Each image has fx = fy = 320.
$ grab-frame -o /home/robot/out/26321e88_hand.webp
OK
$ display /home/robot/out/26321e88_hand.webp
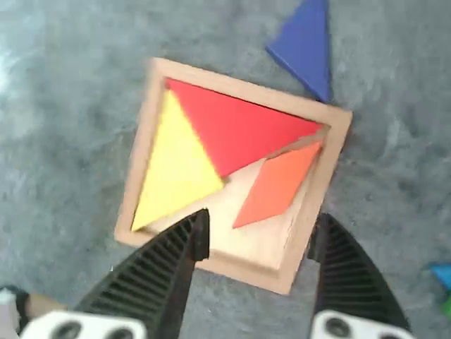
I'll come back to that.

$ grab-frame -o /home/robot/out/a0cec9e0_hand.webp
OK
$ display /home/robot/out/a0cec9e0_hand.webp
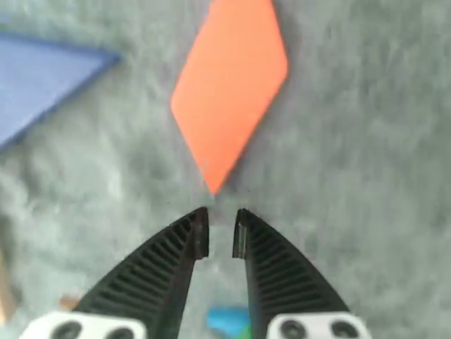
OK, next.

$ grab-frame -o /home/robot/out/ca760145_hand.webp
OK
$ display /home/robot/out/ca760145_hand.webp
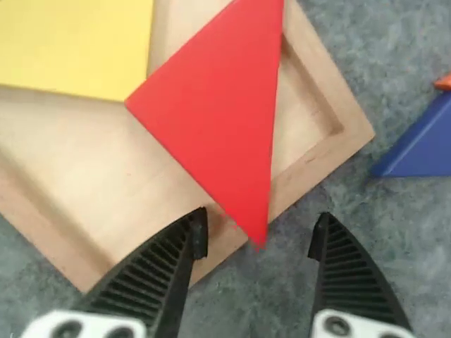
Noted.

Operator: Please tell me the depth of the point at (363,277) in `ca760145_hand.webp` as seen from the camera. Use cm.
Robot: 8.9
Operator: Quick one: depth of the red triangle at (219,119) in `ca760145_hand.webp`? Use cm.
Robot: 10.4
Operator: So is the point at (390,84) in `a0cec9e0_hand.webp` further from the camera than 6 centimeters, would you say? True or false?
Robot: True
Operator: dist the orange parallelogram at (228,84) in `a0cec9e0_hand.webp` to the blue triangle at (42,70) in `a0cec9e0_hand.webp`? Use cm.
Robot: 5.6
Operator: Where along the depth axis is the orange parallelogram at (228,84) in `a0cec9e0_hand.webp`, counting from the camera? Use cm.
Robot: 9.5
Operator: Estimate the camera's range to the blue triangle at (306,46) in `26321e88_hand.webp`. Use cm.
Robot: 17.9
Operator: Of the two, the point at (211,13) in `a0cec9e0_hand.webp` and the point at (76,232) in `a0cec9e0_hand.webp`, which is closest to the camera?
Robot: point at (211,13) in `a0cec9e0_hand.webp`
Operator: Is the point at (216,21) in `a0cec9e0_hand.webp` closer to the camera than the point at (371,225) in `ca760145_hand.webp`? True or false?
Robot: True
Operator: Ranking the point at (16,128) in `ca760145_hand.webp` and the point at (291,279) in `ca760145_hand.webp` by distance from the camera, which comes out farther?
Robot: point at (291,279) in `ca760145_hand.webp`
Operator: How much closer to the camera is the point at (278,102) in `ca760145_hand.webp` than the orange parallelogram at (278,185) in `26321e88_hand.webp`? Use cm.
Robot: 7.2
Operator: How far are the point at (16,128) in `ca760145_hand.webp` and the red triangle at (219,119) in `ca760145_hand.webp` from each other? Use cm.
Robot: 6.8
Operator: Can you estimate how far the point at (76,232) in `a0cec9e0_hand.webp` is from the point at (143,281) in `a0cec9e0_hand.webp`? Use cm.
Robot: 6.2
